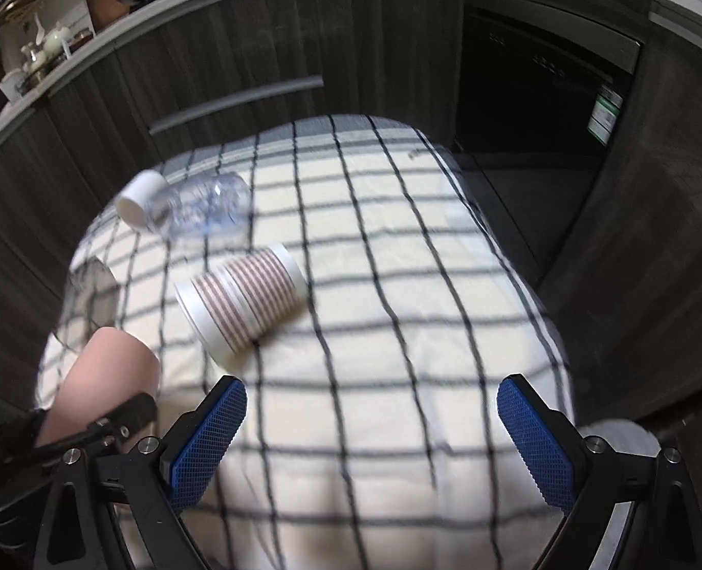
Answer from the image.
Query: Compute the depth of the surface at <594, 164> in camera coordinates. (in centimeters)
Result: The camera is 35.0 centimeters from the surface at <594, 164>.
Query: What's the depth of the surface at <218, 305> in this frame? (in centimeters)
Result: Depth: 20.9 centimeters.
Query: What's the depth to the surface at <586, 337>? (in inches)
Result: 17.3 inches or so.
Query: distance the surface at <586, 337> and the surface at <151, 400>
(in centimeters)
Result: Estimated: 60.7 centimeters.
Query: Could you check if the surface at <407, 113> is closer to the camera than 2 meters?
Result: yes
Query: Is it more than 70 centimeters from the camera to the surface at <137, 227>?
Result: no
